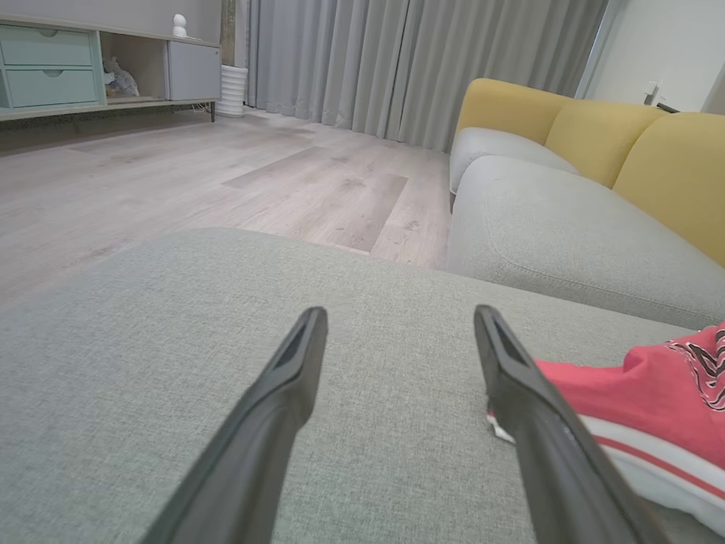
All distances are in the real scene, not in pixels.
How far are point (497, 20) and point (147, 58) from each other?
2.554m

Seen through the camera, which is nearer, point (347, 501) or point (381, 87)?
point (347, 501)

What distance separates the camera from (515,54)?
3.008 m

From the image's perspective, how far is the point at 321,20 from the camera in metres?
3.213

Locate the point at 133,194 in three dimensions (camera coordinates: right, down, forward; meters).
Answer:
(-0.812, -0.275, 1.392)

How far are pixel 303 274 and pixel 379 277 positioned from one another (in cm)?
7.5

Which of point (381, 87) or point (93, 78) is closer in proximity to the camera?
point (93, 78)

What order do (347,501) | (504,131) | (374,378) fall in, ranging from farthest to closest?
(504,131)
(374,378)
(347,501)

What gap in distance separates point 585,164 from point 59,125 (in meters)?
2.651

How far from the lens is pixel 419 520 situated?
0.161m

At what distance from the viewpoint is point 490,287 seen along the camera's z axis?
0.390 meters

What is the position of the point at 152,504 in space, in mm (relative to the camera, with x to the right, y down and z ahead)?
(-90, 100, 159)

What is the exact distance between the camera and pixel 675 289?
1.767 feet

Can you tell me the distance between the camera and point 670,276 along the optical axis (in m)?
0.564

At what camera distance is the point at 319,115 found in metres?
3.551

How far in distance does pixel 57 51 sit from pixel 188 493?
2143 millimetres

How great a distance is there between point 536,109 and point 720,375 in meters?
2.617

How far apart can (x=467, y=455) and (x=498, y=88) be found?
2.787 m

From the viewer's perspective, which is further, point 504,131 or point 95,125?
point 504,131

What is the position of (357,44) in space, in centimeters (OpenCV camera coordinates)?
(-3.6, -194.4, 323.4)

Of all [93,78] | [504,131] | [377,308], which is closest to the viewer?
[377,308]

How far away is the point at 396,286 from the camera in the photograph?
0.356m

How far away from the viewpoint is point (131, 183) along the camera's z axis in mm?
1477
